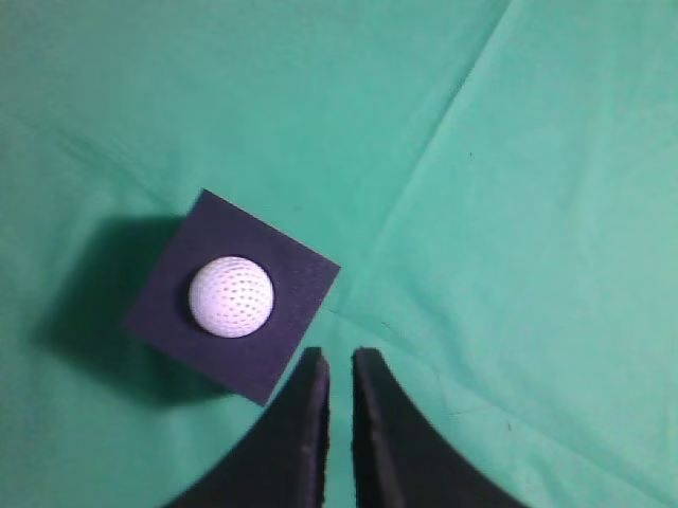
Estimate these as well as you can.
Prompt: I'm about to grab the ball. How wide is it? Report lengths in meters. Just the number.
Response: 0.042

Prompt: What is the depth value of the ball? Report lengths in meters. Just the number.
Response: 0.253

